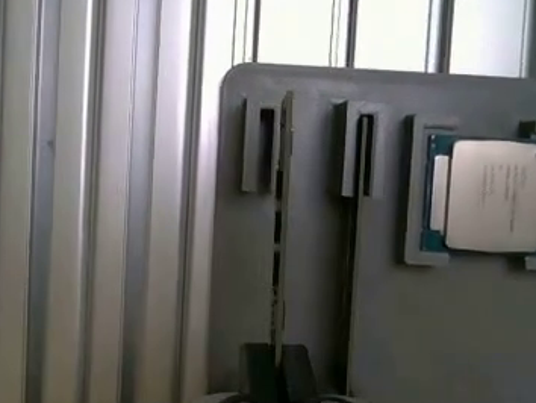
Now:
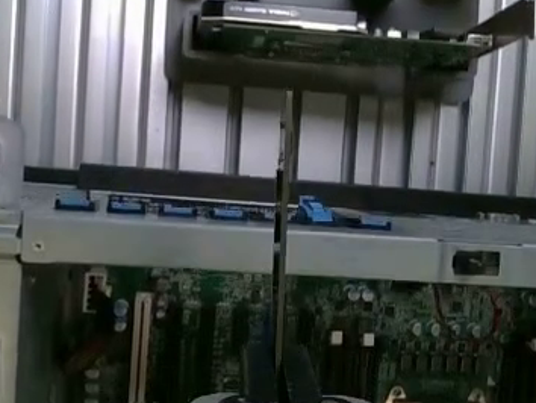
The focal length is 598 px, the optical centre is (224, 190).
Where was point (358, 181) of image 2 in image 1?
out of view
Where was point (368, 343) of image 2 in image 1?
out of view
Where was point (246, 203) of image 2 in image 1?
out of view
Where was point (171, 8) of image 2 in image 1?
out of view
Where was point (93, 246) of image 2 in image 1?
out of view
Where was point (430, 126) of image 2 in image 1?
out of view
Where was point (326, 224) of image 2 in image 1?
out of view
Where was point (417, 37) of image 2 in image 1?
out of view
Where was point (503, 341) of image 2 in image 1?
out of view
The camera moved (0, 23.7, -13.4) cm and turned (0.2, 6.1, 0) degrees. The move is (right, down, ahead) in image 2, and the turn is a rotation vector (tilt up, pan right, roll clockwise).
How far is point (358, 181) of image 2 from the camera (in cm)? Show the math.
Match in image 1: out of view, so can't triangulate
Depth ≈ 40.1 cm
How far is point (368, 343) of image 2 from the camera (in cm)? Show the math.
Match in image 1: out of view, so can't triangulate
Depth ≈ 36.6 cm
